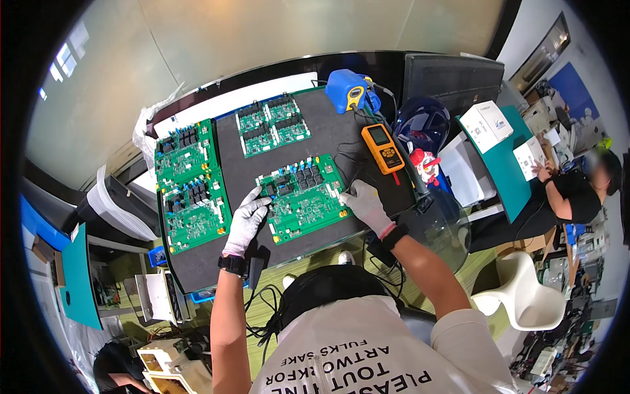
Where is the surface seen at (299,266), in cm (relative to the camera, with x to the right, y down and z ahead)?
(-19.1, 43.1, 124.4)

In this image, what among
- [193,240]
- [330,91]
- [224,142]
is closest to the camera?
[193,240]

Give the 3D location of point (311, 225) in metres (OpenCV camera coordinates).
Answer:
(-0.042, 0.058, 0.458)

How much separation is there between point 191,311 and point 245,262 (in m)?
0.967

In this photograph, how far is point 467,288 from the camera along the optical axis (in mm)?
1226

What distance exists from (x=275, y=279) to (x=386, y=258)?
3.186 feet

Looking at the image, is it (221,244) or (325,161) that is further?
(325,161)

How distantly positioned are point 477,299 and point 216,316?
5.830 feet

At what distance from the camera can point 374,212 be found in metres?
0.387

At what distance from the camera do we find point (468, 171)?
3.260 ft

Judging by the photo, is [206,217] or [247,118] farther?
[247,118]

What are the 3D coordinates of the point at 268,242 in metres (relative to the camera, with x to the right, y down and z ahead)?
(-0.137, 0.096, 0.435)

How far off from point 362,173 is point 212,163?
0.397 metres

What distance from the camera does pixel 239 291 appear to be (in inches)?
13.00

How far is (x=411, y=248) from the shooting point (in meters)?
0.344

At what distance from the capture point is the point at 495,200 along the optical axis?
1.266m

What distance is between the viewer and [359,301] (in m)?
0.343

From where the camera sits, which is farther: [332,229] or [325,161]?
[325,161]

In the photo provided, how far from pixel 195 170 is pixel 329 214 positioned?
14.72 inches

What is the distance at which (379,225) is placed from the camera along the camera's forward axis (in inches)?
15.05

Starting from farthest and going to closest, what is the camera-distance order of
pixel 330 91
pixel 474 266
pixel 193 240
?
pixel 474 266
pixel 330 91
pixel 193 240

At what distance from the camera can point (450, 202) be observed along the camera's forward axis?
1036 mm

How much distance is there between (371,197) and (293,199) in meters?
0.185
